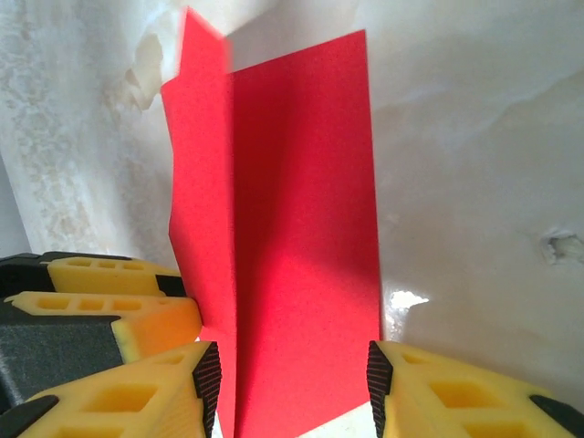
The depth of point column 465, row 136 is 2.8 inches.
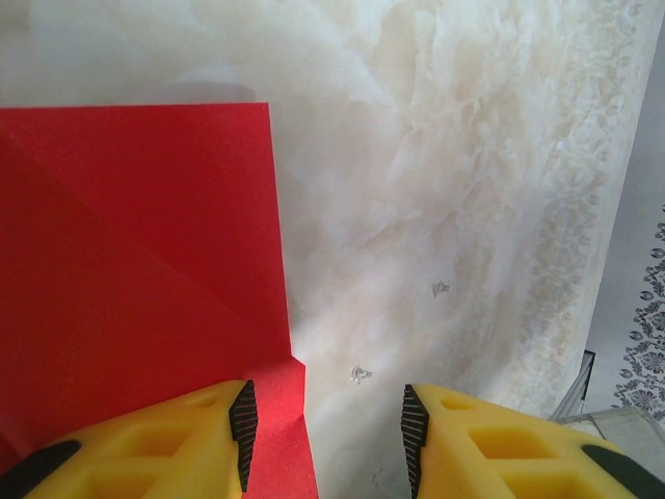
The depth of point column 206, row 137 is 2.9 inches.
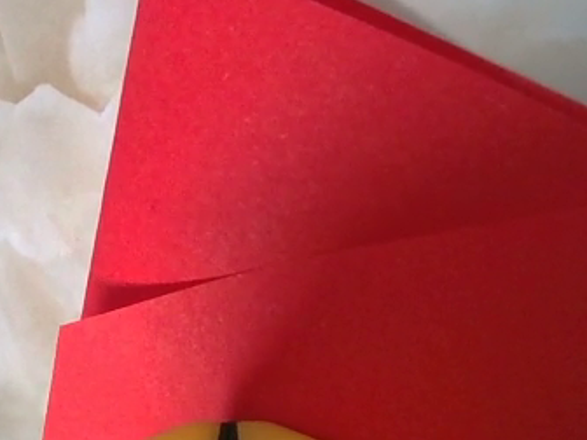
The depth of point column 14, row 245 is 5.2 inches.
